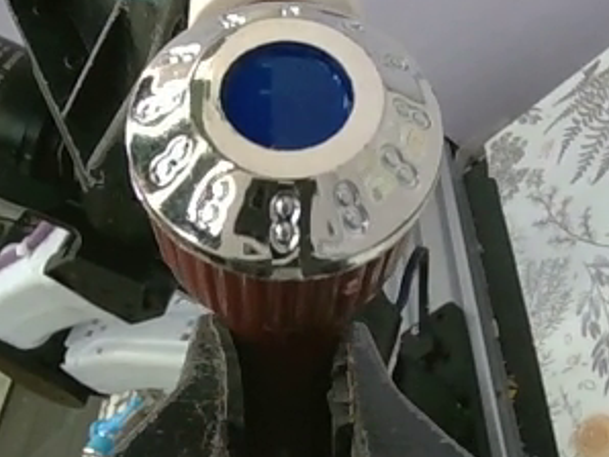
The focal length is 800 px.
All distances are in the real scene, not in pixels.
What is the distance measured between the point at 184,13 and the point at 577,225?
424 millimetres

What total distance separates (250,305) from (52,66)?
167mm

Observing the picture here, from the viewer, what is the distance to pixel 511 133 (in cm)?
66.4

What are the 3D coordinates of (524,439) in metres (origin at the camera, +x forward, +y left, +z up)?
(0.486, -0.135, -0.130)

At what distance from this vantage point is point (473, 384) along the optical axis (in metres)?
0.524

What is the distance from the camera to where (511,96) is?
28.56 inches

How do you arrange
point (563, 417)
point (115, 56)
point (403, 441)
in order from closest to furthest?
point (403, 441)
point (115, 56)
point (563, 417)

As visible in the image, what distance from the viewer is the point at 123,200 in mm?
327

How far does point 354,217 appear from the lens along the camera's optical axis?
9.3 cm

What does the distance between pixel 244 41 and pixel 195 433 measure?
48mm

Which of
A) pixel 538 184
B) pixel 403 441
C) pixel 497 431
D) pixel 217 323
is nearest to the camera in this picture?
pixel 403 441

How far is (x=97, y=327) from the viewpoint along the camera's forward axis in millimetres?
550

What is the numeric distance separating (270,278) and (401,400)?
0.082 ft

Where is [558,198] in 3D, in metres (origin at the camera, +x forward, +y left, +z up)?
(0.571, -0.182, 0.021)

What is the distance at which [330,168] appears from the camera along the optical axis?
93 mm

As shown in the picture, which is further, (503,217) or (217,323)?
(503,217)

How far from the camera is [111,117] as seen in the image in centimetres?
22.9

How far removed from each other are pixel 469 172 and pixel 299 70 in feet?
1.996

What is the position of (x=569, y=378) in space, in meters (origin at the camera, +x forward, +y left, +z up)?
(0.474, -0.158, -0.090)

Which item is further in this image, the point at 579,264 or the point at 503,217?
the point at 503,217

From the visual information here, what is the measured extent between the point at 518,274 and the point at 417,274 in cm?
10.7

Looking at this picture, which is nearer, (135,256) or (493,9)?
(135,256)

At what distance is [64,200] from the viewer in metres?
0.364
